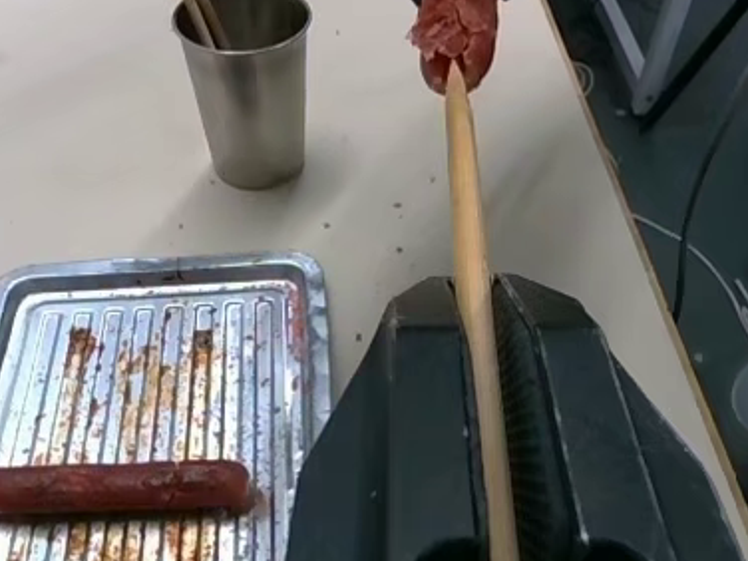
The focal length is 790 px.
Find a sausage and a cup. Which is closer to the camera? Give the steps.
Sausage: at (160, 486), depth ≈ 25.6 cm
Cup: at (251, 84), depth ≈ 33.8 cm
Comparison: 25.6 < 33.8
Answer: sausage
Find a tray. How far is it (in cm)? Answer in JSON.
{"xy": [132, 359], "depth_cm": 30.8}
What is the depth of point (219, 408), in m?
0.294
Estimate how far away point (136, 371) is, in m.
0.304
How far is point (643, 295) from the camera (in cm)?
35.5
